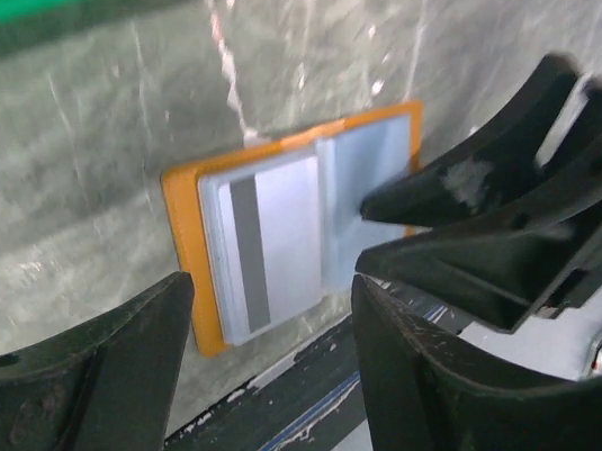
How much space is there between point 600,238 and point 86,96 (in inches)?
7.69

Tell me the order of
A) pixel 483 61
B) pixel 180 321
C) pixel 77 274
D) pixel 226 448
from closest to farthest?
pixel 180 321 < pixel 77 274 < pixel 226 448 < pixel 483 61

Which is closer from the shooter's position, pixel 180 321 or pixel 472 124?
pixel 180 321

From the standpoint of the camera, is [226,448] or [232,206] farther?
[226,448]

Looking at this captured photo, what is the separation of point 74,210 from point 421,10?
0.202m

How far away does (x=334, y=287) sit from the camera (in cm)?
26.3

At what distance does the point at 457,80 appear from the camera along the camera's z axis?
11.02 inches

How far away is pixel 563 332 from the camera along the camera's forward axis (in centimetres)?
63.7

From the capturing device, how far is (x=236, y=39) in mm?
181

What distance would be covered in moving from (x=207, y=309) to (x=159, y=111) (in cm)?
9.7

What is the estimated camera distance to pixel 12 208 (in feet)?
0.499

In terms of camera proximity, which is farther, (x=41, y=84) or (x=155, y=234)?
(x=155, y=234)

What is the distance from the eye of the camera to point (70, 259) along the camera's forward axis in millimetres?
171

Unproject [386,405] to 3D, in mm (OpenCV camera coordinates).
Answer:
(19, 39, 96)

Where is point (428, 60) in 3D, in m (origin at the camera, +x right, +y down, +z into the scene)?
(0.073, -0.096, 0.256)

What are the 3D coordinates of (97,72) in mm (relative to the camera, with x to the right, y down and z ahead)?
(-72, -54, 154)

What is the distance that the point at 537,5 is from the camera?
30.5 centimetres

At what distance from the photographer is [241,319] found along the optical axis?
0.223 m

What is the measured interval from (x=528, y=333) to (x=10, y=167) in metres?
0.564

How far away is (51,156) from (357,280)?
0.116 metres

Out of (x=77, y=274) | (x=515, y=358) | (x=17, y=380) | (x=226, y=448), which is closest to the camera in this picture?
(x=17, y=380)

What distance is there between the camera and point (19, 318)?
166 mm

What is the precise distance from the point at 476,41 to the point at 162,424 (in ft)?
0.907
